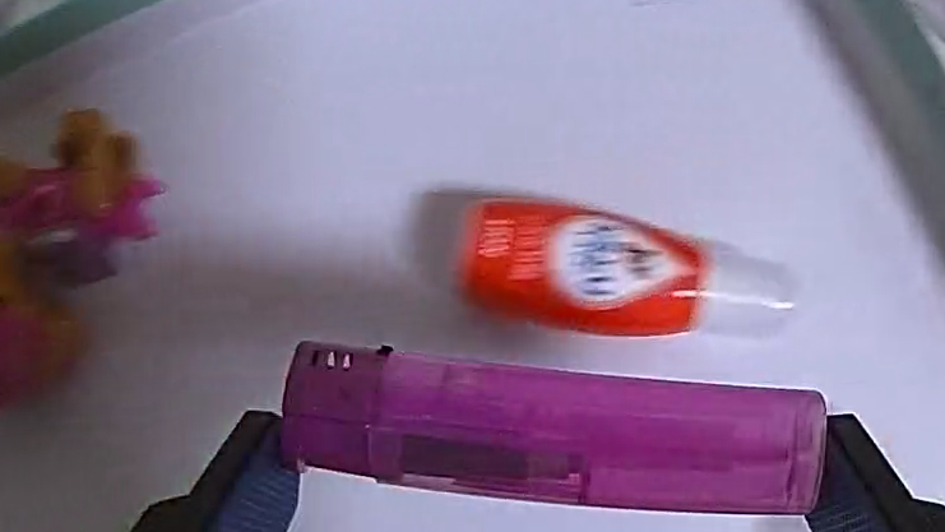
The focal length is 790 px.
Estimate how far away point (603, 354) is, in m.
0.178
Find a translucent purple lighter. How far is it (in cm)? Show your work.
Position in the image: (402, 417)
Edges: (545, 499), (558, 370)
Span in pixels = sqrt((558 - 545)^2 + (499 - 370)^2) = 130 px
Real span: about 1.8 cm
Distance from the camera = focal length * real span / span in pixels = 790 * 1.8 / 130 = 10.9 cm
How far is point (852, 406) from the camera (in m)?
0.176
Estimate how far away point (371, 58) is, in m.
0.198
